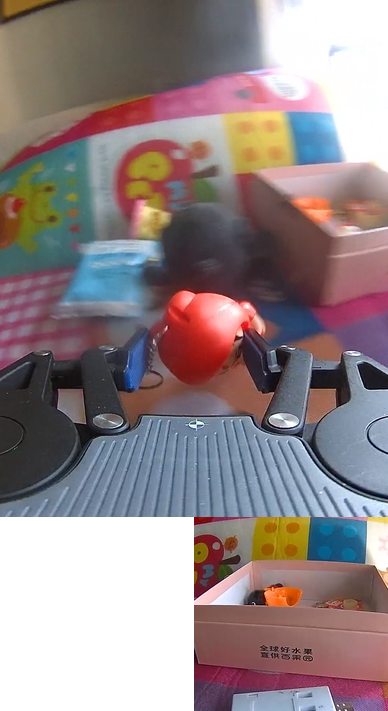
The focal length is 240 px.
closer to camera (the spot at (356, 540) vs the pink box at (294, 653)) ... pink box at (294, 653)
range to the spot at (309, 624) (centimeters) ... 21.0
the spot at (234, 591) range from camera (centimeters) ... 33.6
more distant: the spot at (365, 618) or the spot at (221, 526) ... spot at (221, 526)
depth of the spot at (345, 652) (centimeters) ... 21.1
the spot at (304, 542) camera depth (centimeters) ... 42.7
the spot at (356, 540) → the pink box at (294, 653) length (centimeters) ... 27.8
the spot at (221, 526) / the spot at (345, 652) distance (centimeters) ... 37.4
